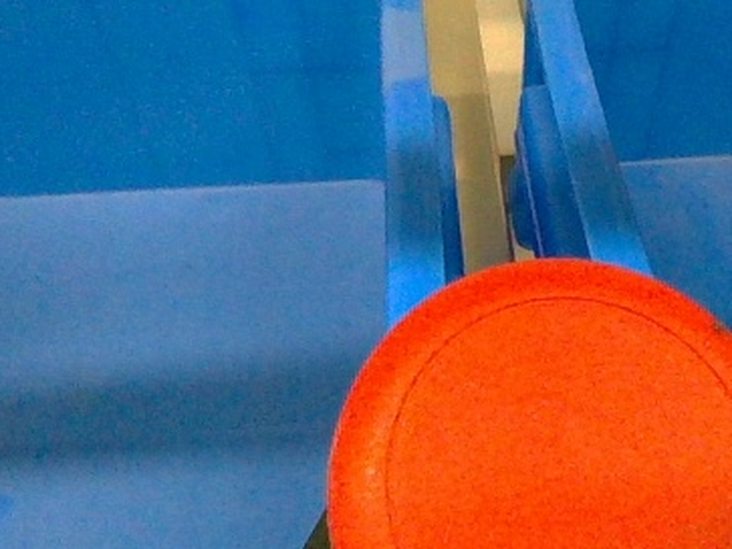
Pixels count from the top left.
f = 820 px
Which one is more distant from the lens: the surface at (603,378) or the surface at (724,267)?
surface at (724,267)
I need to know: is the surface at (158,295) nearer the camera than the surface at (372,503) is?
No.
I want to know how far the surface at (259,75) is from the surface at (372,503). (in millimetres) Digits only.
351
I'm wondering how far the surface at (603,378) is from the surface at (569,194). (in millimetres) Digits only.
174
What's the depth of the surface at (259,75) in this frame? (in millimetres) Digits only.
392
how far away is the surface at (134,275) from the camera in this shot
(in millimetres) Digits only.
425
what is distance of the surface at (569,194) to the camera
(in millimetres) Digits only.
228
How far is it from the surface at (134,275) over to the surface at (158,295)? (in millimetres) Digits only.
19
